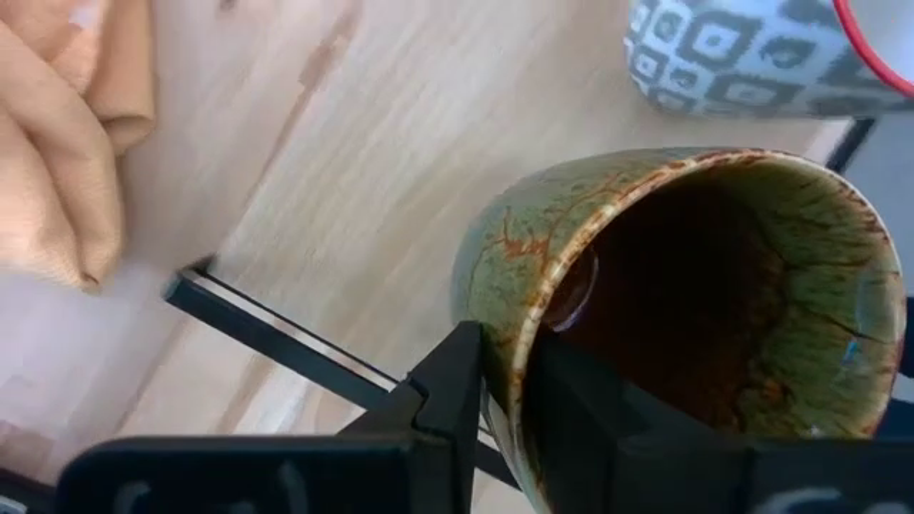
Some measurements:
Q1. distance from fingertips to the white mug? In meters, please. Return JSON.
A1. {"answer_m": 0.119}

